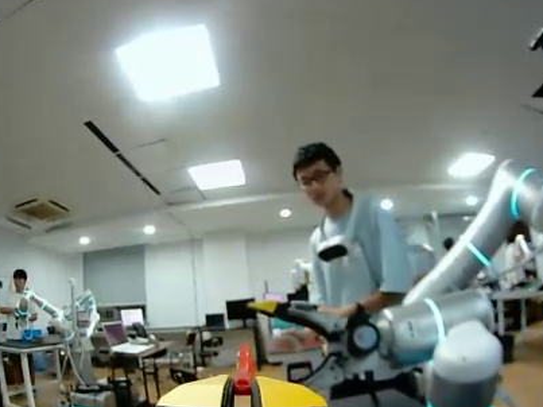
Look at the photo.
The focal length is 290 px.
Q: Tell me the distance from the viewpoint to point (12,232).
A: Roughly 344.4 centimeters
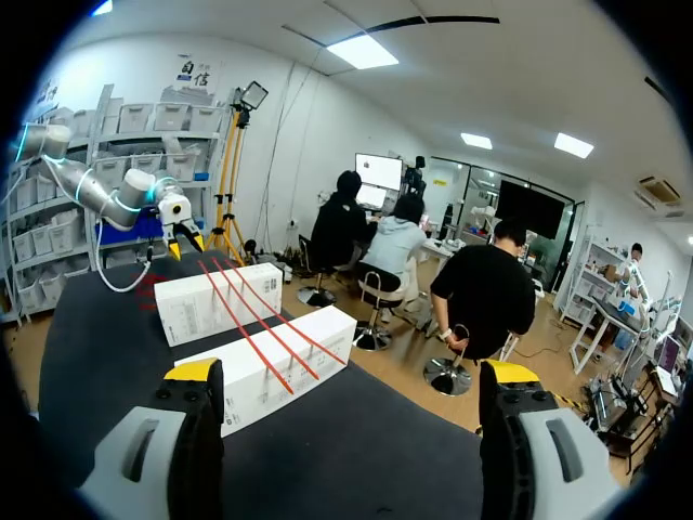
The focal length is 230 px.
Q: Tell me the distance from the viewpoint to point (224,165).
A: Roughly 154.8 centimeters
